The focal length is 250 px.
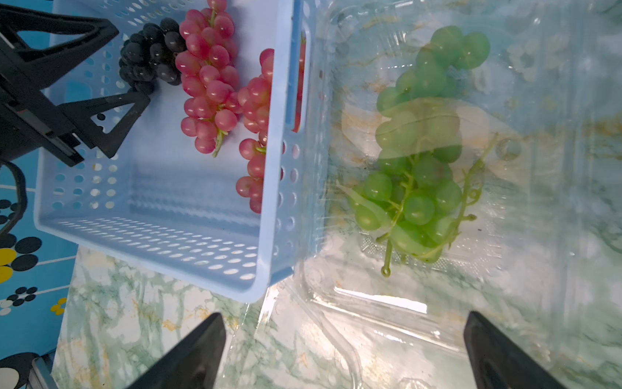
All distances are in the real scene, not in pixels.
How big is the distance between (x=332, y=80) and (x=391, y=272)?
0.149 m

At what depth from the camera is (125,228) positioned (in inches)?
10.93

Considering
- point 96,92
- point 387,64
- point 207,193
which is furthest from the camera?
point 96,92

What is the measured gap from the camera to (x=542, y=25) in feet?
0.434

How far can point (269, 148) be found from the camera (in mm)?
131

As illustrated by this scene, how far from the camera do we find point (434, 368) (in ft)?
0.523

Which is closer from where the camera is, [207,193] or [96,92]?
[207,193]

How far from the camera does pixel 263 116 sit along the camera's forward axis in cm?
19.3

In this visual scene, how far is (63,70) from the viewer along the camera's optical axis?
0.222 meters

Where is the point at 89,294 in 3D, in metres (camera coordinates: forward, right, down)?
(0.415, -0.329, 0.139)

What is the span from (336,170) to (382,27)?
111 mm

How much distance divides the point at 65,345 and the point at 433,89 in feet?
2.049

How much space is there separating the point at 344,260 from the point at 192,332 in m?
0.123

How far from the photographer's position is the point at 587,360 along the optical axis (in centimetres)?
12.0

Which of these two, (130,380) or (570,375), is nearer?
(570,375)

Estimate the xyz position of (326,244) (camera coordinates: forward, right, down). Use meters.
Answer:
(0.204, 0.015, 0.038)

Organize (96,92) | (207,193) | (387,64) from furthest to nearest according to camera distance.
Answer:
(96,92) > (207,193) > (387,64)

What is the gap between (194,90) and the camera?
24.0 centimetres

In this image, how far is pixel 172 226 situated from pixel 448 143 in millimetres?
274

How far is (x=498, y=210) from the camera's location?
0.468 ft

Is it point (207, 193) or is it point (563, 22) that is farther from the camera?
point (207, 193)

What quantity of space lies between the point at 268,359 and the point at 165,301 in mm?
155

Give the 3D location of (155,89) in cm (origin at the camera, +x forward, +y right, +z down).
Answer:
(33.5, -19.6, -12.6)
